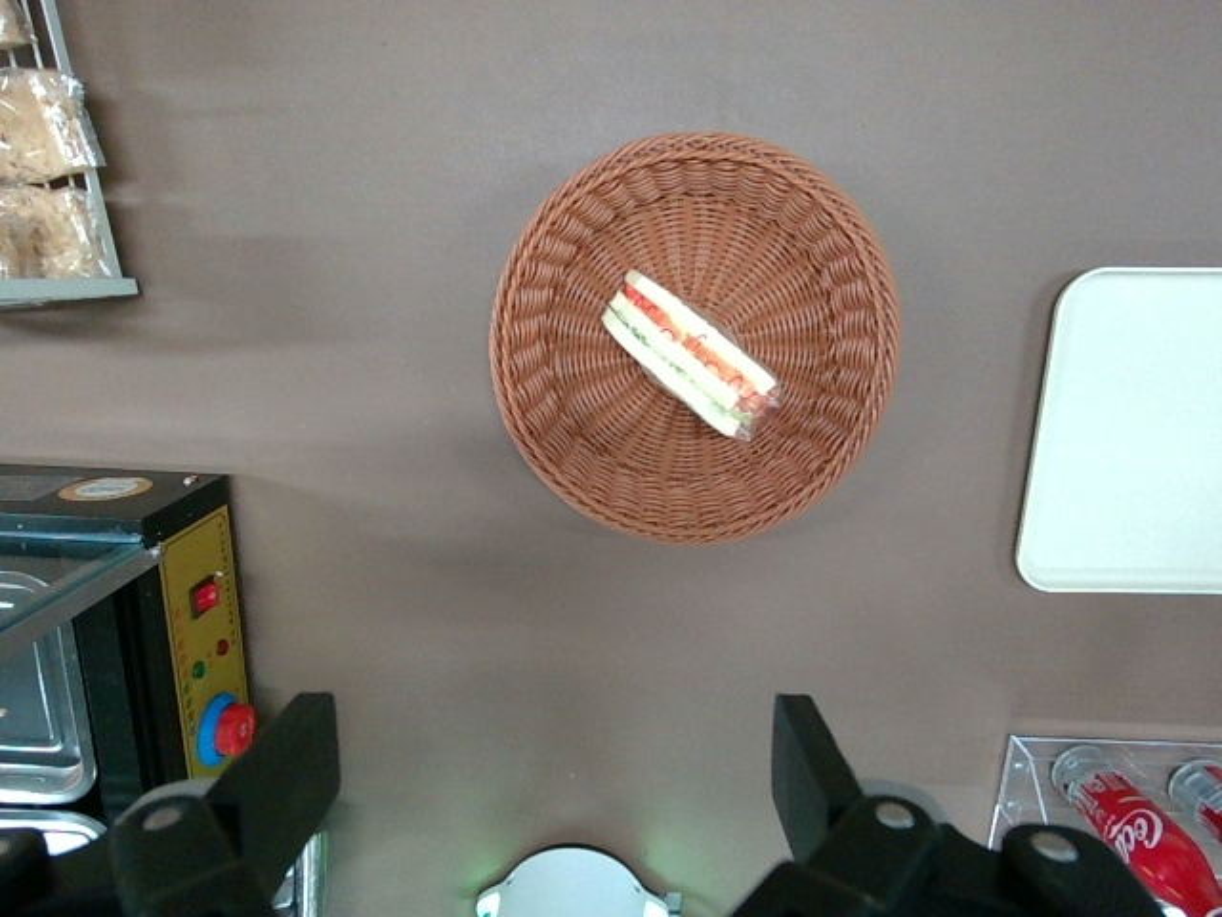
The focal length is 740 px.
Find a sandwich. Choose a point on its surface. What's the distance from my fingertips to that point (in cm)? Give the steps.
Where the fingertips would meet: pixel (561, 705), depth ~ 16.3 cm
Sandwich: pixel (692, 356), depth ~ 49.2 cm
Ahead = object depth - fingertip depth = 49.2 - 16.3 = 32.9 cm
Right of the fingertips ~ 6.2 cm
Down from the fingertips ~ -12.7 cm
Straight-line distance = sqrt(ahead**2 + right**2 + down**2) = sqrt(32.9**2 + 6.2**2 + (-12.7)**2) = 35.8 cm
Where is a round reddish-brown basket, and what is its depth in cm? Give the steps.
Location: (571, 461)
Opposite edges: (489, 338), (898, 338)
Apparent span = 898 - 489 = 409 px
Actual span ~ 29.2 cm
Distance = focal length * actual span / apparent span = 740 * 29.2 / 409 = 52.8 cm
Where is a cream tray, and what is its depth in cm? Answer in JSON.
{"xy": [1127, 440], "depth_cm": 59.2}
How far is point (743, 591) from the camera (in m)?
0.640
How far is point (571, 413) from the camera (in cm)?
58.8
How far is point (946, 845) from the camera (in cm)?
10.2
